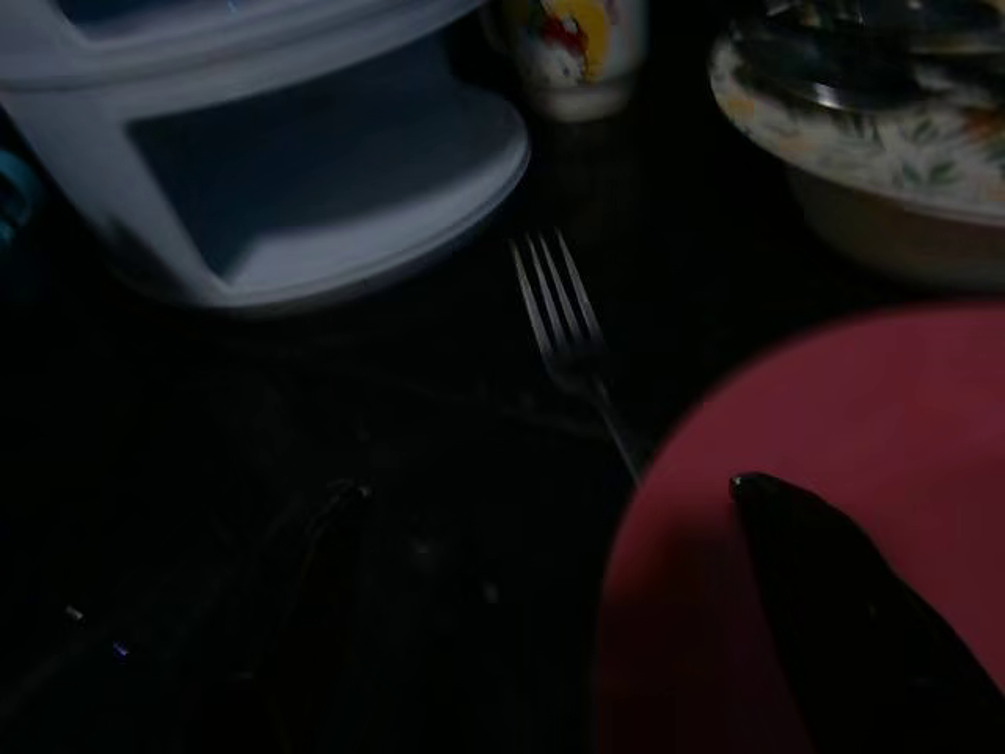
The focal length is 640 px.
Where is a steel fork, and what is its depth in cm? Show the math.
Pixel: (559, 310)
Endpoints: (547, 370), (605, 350)
Size in the image = sqrt((605 - 547)^2 + (370 - 350)^2) = 61 px
Actual size ≈ 2.2 cm
Depth = focal length * actual size / size in the image = 640 * 2.2 / 61 = 23.1 cm
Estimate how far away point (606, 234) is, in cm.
28.2
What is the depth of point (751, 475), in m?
0.106
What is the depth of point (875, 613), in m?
0.071
